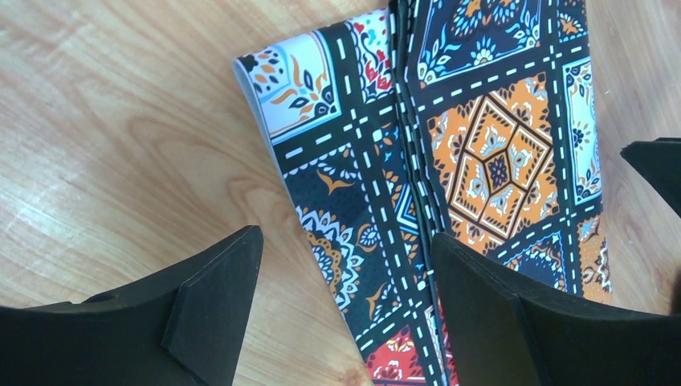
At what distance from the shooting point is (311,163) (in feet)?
0.525

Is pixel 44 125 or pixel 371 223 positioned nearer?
pixel 44 125

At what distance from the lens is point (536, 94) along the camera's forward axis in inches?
8.89

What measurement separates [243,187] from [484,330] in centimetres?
10.9

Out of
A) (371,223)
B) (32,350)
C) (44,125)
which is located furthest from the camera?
(371,223)

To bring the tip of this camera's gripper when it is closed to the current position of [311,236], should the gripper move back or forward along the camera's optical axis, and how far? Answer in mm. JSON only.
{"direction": "forward", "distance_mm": 18}

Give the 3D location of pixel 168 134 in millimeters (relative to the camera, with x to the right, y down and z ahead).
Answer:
(-70, -24, 135)

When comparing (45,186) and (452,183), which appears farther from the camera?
(452,183)

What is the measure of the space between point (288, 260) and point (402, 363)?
0.104m

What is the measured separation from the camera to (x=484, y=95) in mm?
207

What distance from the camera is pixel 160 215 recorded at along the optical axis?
0.138 metres

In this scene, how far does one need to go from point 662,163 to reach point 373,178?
197mm

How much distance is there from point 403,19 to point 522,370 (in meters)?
0.151

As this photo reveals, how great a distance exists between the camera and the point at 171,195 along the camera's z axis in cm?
13.9

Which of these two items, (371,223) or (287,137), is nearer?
(287,137)

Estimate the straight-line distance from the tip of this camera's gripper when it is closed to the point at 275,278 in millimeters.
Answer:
43

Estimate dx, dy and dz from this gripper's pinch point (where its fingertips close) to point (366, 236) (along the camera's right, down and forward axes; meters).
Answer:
(0.011, 0.003, 0.035)

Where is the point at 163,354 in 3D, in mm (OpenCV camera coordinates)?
(-38, 33, 72)

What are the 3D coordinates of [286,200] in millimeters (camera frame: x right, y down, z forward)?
(-28, 2, 163)

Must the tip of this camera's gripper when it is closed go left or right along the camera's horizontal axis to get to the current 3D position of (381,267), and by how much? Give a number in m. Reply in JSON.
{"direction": "right", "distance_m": 0.020}

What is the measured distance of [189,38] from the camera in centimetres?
13.4

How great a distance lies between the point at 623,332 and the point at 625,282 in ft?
1.336

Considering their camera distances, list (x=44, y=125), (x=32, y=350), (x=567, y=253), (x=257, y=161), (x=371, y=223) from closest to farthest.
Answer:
(x=32, y=350) < (x=44, y=125) < (x=257, y=161) < (x=371, y=223) < (x=567, y=253)

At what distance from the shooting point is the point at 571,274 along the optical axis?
10.81 inches

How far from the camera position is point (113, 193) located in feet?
0.423

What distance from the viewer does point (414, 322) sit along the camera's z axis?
0.212 meters

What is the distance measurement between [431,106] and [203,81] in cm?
11.4
